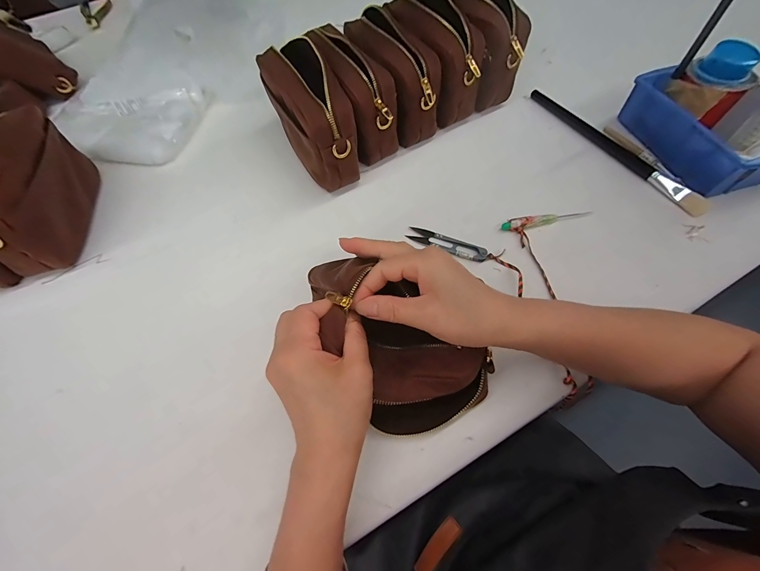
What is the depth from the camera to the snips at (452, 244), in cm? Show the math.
Edges: (409, 228), (489, 254)
Actual span across the line of sight ~ 10.5 cm
Span in pixels = sqrt((489 - 409)**2 + (254 - 228)**2) = 84 px
Focal length ~ 330 px
Depth = focal length * actual span / span in pixels = 330 * 10.5 / 84 = 41.2 cm
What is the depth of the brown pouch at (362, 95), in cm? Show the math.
Edges: (329, 24), (386, 157)
Actual span across the line of sight ~ 20.1 cm
Span in pixels = sqrt((386 - 329)**2 + (157 - 24)**2) = 145 px
Depth = focal length * actual span / span in pixels = 330 * 20.1 / 145 = 45.7 cm
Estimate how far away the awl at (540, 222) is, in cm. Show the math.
Edges: (500, 227), (592, 213)
Actual span across the line of sight ~ 11.7 cm
Span in pixels = sqrt((592 - 500)**2 + (227 - 213)**2) = 93 px
Depth = focal length * actual span / span in pixels = 330 * 11.7 / 93 = 41.5 cm
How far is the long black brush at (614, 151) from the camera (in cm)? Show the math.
Edges: (530, 95), (704, 212)
Actual span across the line of sight ~ 30.1 cm
Span in pixels = sqrt((704 - 530)**2 + (212 - 95)**2) = 210 px
Depth = focal length * actual span / span in pixels = 330 * 30.1 / 210 = 47.3 cm
